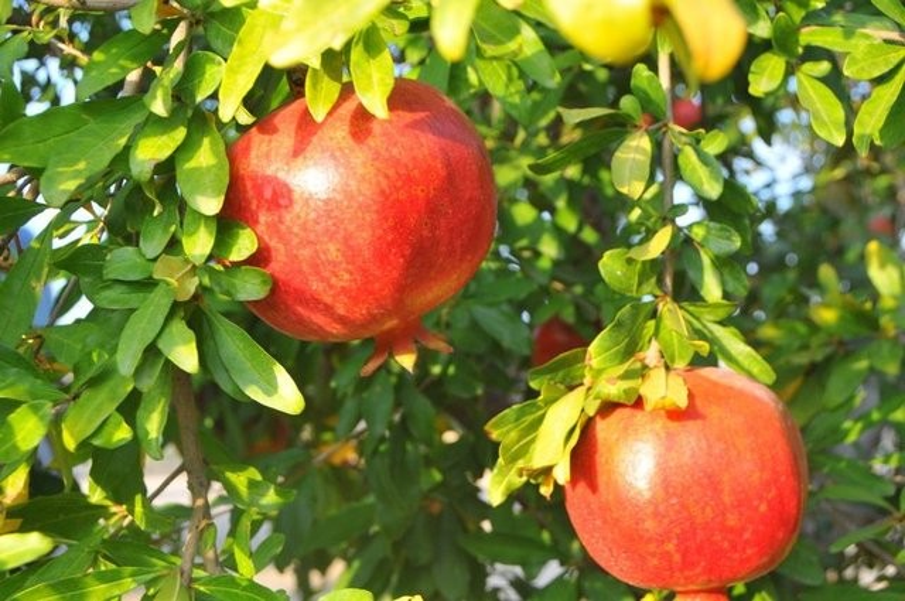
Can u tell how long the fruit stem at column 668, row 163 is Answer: I'd put the fruit stem at column 668, row 163 at 3.7 in.
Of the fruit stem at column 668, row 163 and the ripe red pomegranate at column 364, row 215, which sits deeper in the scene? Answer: The more distant is the fruit stem.
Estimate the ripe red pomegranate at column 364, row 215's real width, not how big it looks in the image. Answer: Around 3.7 in, I'd say.
